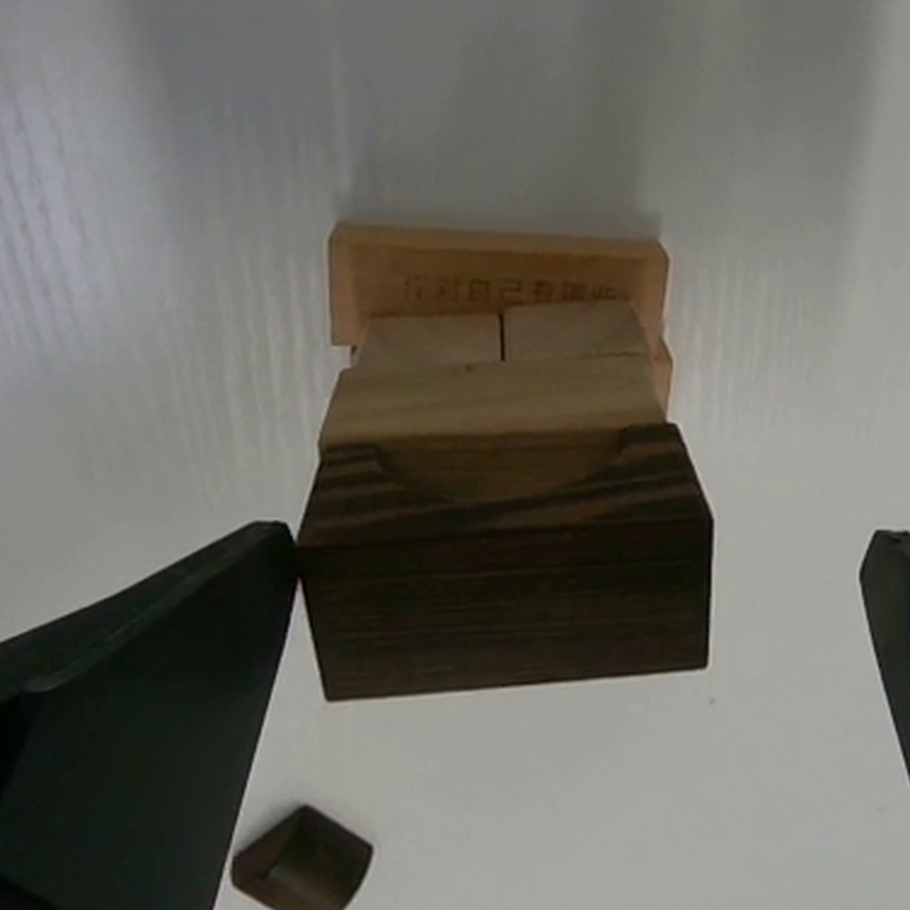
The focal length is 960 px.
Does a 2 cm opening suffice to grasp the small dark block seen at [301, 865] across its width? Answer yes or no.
no
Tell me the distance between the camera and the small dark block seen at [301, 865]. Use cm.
about 29.1 cm
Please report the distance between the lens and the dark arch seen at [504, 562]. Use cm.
about 13.8 cm
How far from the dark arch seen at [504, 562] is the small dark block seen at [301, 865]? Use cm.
about 20.8 cm
